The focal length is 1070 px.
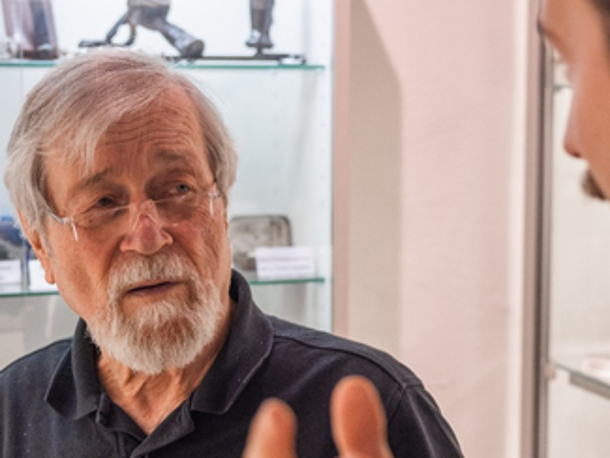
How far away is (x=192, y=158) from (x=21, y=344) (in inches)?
40.1

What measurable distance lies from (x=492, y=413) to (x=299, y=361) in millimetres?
1589

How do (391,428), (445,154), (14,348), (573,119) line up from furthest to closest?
(445,154), (14,348), (391,428), (573,119)

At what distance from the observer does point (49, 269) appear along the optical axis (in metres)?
1.83

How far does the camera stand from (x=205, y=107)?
5.73 feet

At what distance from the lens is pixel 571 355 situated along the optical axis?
113 inches

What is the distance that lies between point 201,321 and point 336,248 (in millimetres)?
881

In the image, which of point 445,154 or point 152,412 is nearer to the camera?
point 152,412

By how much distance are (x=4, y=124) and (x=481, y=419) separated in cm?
153

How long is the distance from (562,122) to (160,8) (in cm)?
109

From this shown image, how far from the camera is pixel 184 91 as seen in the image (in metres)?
1.73

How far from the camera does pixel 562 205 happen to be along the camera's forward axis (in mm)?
2879

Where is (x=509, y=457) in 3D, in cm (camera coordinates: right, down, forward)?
(59, 66, 306)

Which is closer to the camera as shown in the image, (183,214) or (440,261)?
(183,214)

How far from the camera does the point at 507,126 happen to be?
3.03m

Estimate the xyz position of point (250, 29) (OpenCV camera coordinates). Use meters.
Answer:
(-0.13, -0.49, 2.65)

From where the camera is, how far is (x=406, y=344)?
3032 mm

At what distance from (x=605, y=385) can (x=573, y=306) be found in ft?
1.15

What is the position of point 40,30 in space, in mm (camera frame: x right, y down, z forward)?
(-602, -453, 2518)

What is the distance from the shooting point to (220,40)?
106 inches

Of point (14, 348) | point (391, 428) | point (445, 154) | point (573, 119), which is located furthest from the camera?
point (445, 154)

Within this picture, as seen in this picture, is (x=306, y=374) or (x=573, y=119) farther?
(x=306, y=374)

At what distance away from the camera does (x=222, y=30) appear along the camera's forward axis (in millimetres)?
2689
